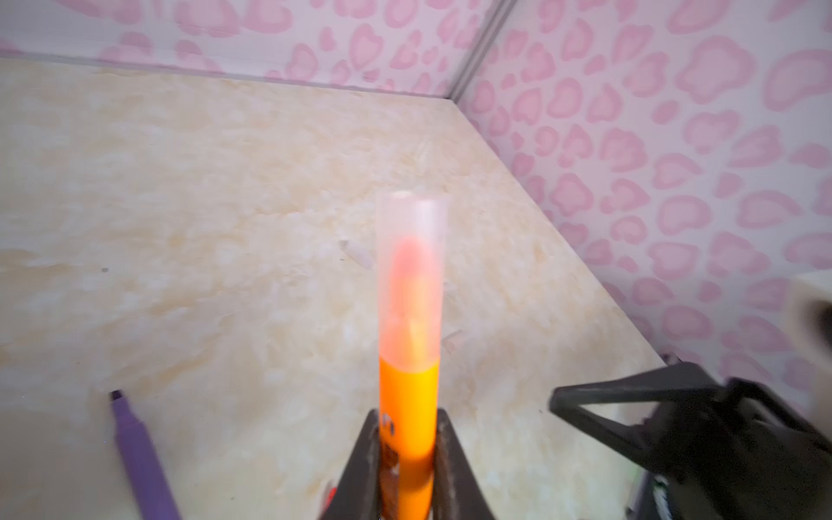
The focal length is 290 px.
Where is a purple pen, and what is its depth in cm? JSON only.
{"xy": [151, 492], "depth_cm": 17.8}
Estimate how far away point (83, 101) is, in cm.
30.2
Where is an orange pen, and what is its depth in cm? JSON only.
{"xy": [400, 472], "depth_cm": 6.8}
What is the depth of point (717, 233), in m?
0.499
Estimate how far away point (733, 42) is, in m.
0.434
